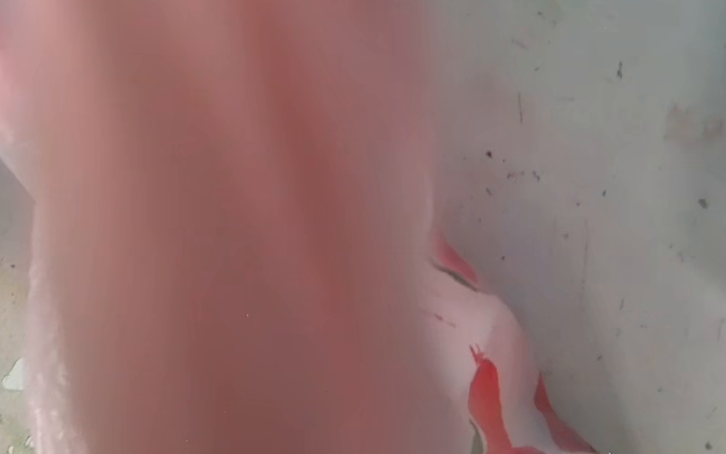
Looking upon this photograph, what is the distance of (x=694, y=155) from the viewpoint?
1.077ft

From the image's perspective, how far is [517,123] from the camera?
0.346 metres

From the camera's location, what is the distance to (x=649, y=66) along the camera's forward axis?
13.47 inches

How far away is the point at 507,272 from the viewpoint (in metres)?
0.329

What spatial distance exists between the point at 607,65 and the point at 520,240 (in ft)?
0.358

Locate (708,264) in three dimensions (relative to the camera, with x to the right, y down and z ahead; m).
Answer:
(0.170, 0.015, 0.316)

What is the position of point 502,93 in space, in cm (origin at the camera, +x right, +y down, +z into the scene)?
(8.1, -7.4, 35.1)

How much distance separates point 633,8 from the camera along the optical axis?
0.351 meters

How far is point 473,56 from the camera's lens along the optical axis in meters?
0.358

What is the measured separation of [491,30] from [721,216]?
0.153 m

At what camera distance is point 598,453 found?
0.306m

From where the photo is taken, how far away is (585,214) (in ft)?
1.081

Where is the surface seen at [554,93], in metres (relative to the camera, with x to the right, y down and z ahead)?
(0.109, -0.073, 0.346)

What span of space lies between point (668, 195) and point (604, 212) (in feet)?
0.109

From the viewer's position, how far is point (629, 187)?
1.081ft
